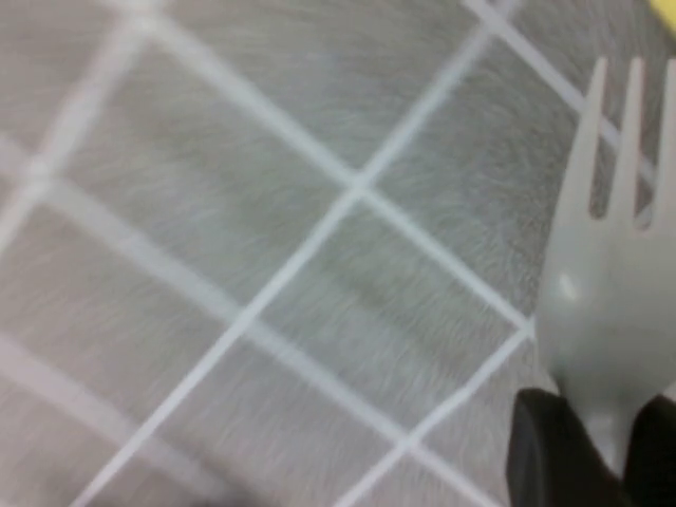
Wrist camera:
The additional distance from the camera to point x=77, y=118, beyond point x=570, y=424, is 3cm.
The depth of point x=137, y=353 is 15cm.
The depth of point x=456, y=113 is 14cm.
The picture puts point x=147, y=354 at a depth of 15cm.
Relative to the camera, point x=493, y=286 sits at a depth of 15cm.
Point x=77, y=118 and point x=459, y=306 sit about 9cm from each other.
